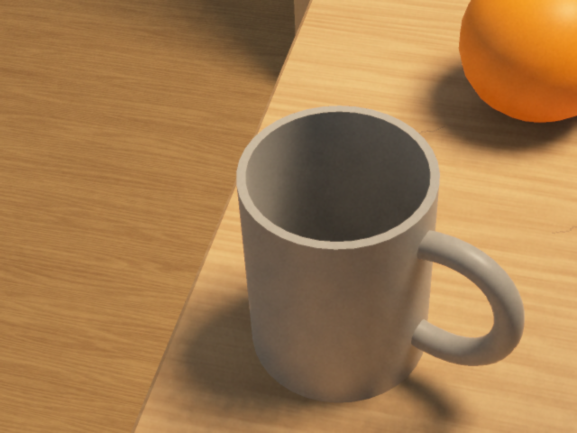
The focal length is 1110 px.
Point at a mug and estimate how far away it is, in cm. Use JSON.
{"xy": [361, 288], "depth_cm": 35.2}
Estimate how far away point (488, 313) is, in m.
0.423
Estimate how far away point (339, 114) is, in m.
0.381
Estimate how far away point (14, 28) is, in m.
2.081
